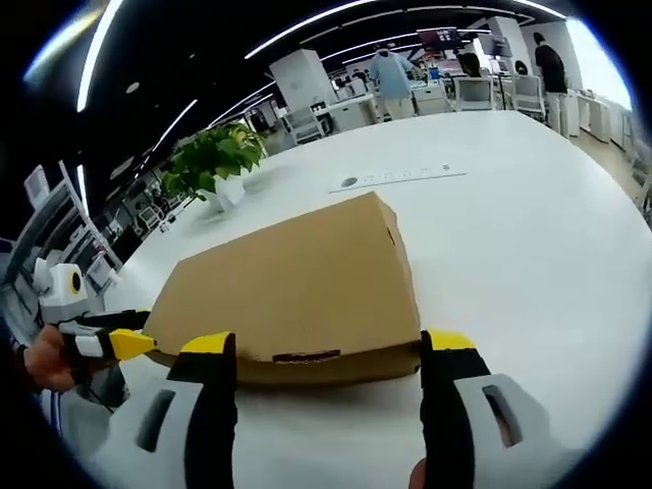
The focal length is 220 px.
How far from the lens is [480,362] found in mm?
63

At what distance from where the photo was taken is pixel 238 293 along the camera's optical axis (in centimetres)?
15.2

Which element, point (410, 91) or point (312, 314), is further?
point (410, 91)

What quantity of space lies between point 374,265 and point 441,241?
6.38 inches

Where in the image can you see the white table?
(530, 234)

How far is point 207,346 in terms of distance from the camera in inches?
3.33

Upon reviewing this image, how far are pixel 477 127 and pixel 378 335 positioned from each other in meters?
0.711

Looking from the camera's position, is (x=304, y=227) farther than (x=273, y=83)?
No

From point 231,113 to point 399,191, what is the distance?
683.9 centimetres

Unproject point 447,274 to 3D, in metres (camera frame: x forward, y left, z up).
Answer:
(0.204, -0.130, -0.036)

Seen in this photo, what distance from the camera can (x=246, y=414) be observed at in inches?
6.17

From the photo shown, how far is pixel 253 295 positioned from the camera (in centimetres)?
14.4

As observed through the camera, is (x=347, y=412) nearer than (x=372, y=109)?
Yes

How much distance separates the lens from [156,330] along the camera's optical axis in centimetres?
16.2

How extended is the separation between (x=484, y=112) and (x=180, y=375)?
3.449 ft

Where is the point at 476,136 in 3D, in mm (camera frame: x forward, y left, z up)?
(434, -411, 289)

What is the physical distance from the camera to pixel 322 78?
4319mm

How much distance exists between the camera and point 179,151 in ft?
1.622
